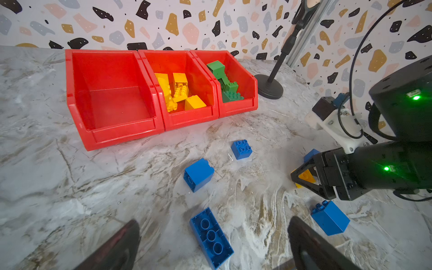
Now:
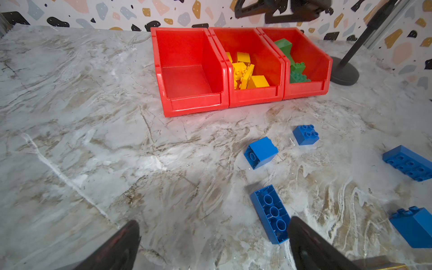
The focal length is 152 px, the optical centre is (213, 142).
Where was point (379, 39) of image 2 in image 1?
[297, 59]
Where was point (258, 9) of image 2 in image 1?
moved
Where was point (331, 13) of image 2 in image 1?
[257, 38]
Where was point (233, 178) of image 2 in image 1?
[172, 206]
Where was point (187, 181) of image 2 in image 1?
[118, 221]
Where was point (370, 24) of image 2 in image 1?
[283, 50]
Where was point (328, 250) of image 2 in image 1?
on the gripper
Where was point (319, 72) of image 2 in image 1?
[248, 91]
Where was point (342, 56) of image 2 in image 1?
[269, 74]
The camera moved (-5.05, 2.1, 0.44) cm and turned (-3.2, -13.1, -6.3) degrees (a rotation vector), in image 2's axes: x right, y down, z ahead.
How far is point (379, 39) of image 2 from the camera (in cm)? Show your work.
Same point in image 1: (297, 59)
Lens distortion: small, but non-square pixels can throw off triangulation
Depth: about 58.1 cm
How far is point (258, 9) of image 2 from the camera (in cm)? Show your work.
Same point in image 1: it moved, so can't triangulate
Depth: about 21.7 cm
